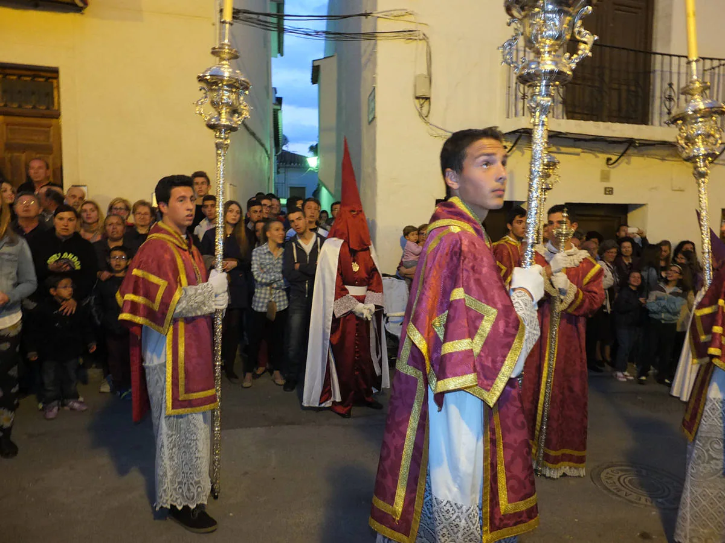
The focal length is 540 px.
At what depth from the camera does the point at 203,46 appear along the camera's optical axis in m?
8.21

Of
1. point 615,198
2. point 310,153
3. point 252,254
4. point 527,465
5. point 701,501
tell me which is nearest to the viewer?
point 527,465

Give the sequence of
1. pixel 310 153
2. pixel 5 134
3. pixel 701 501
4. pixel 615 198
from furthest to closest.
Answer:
pixel 310 153 > pixel 615 198 > pixel 5 134 > pixel 701 501

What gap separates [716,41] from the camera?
9.77 m

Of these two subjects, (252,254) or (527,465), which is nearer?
(527,465)

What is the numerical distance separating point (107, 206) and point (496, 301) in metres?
7.39

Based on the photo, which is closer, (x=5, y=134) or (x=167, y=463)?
(x=167, y=463)

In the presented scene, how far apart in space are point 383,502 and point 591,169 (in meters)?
8.67

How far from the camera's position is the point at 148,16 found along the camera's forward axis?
7980 millimetres

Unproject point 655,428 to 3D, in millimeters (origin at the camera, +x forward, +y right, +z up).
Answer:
(5207, 2848, -1531)

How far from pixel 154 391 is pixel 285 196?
33.0 metres

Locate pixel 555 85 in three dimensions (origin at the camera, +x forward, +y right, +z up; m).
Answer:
(2.41, 0.87, 0.84)

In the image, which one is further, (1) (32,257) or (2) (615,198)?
(2) (615,198)

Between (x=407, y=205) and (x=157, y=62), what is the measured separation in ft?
14.4

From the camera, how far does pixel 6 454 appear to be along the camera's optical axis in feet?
13.9

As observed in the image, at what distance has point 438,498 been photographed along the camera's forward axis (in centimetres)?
211

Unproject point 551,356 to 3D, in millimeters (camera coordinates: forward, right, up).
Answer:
(4031, 1422, -639)

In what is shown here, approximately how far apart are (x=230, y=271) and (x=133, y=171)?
2.96 metres

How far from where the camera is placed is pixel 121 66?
7.92 m

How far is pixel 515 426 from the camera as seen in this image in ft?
7.03

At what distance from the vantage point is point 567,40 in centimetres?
240

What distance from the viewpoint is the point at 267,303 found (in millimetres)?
6254

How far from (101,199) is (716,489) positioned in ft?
26.1
